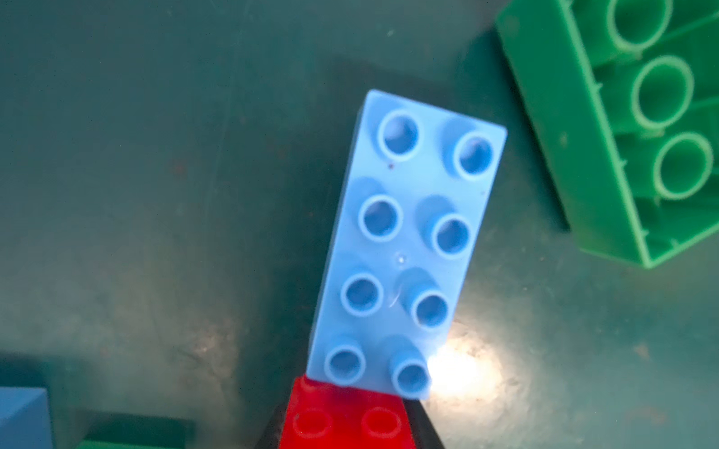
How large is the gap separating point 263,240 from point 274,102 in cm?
3.6

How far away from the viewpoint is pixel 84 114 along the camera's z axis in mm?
76

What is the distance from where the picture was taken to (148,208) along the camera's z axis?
0.081 metres

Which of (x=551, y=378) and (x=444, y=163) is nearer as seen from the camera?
(x=444, y=163)

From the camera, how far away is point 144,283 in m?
0.083

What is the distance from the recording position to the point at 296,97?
0.082 metres

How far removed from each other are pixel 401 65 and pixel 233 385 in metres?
0.101

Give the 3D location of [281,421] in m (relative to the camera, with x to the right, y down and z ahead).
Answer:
(-0.021, 0.050, 0.078)

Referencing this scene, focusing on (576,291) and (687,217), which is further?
(576,291)

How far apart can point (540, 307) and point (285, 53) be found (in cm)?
10.3

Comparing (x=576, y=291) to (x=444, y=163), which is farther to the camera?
(x=576, y=291)

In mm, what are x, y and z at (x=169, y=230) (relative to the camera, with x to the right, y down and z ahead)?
(-54, 2, 82)

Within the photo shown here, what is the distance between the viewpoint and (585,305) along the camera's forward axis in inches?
3.97

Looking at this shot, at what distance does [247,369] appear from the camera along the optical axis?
0.296 feet

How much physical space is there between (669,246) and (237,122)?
0.109 metres

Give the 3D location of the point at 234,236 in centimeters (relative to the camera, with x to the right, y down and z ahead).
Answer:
(-3.6, 0.3, 8.4)

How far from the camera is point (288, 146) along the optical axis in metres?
0.083

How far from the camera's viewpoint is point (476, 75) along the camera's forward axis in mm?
87

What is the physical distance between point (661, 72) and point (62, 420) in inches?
7.03

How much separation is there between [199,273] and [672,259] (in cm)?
14.6

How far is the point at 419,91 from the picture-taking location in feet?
0.280
